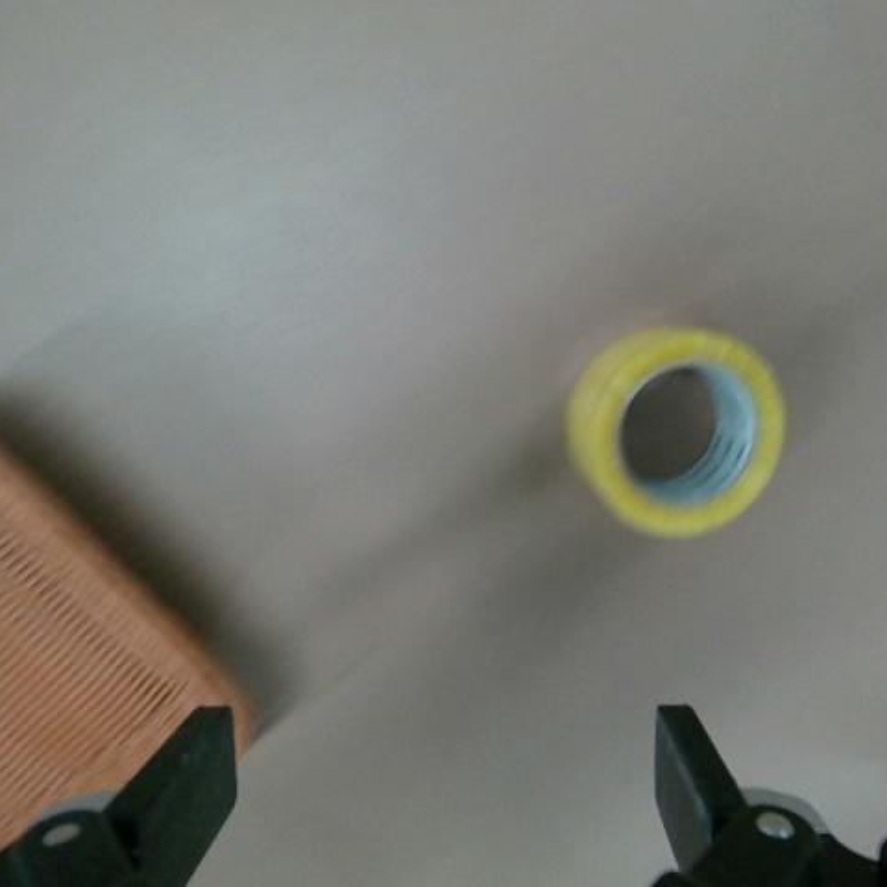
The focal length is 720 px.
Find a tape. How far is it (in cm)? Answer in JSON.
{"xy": [693, 503], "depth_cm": 40.1}
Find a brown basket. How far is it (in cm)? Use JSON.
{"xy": [45, 675], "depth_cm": 41.1}
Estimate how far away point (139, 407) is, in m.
0.386
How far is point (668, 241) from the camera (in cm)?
40.5
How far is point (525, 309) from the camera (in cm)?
40.3
